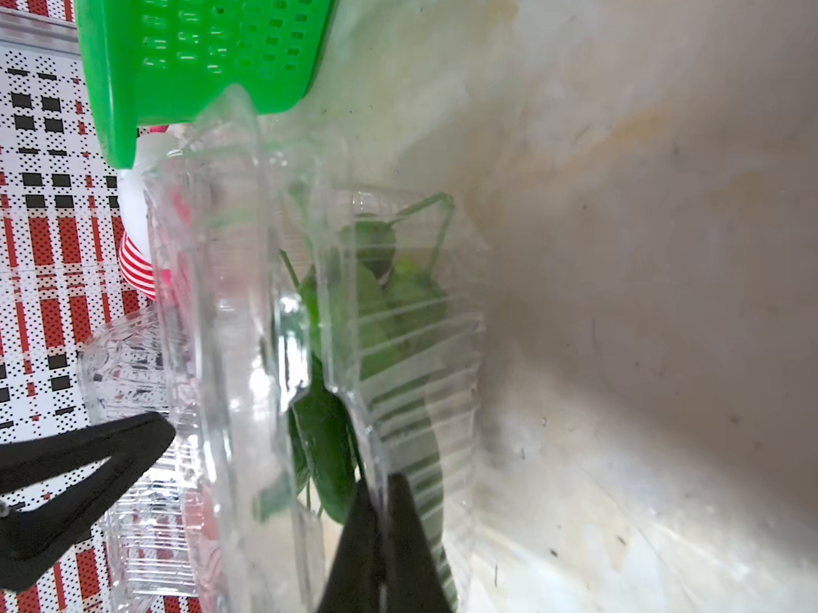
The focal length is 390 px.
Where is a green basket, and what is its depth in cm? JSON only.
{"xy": [192, 20], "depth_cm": 15.3}
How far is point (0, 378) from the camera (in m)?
0.55
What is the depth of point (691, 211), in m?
0.09
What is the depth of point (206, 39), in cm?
16.1
